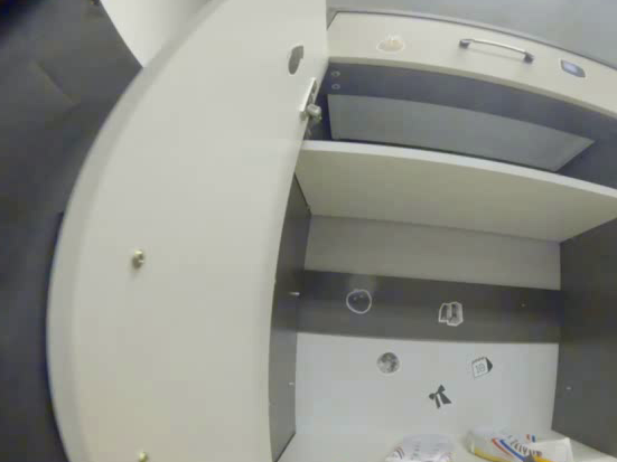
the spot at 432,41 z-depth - 50.8 centimetres
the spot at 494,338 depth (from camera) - 56.4 centimetres
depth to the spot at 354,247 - 64.0 centimetres
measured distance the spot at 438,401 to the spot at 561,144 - 64.1 centimetres
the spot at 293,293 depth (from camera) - 58.2 centimetres
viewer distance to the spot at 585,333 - 46.8 centimetres
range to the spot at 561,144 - 58.6 centimetres
